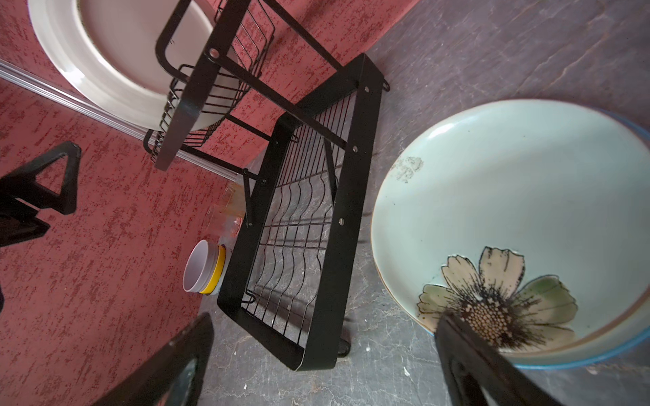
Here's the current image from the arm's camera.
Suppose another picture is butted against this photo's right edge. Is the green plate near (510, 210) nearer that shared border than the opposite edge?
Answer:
yes
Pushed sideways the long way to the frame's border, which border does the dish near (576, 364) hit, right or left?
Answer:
left
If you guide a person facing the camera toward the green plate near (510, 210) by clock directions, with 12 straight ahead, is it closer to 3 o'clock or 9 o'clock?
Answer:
9 o'clock
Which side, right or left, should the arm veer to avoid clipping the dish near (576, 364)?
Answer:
left
